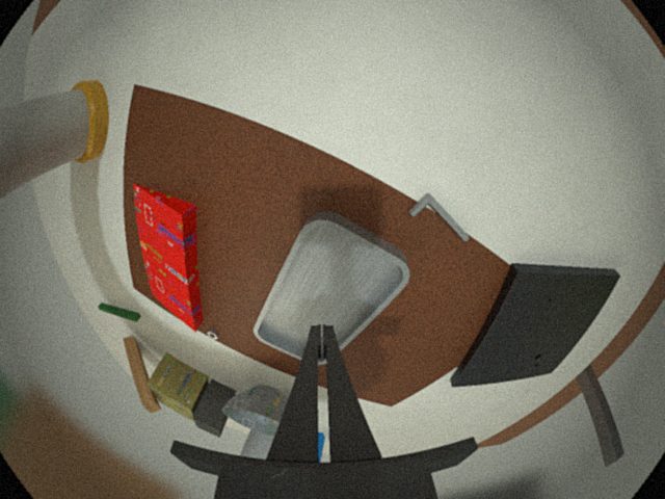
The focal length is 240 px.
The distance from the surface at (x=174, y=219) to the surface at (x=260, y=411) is 0.25 m.
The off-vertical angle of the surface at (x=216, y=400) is 0 degrees.
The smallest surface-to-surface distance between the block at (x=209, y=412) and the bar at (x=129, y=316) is 0.16 m.
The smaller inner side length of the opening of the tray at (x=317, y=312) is 0.07 m.
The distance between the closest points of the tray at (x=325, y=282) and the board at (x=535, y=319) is 0.09 m.
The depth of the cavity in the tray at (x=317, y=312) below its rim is 0.01 m.
